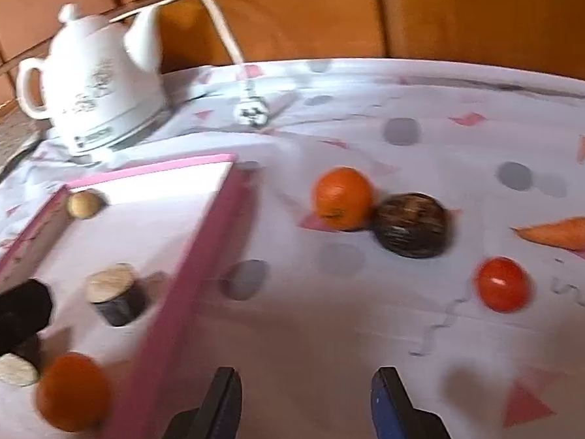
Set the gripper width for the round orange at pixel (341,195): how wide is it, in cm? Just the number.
3.6
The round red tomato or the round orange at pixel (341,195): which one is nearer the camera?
round red tomato
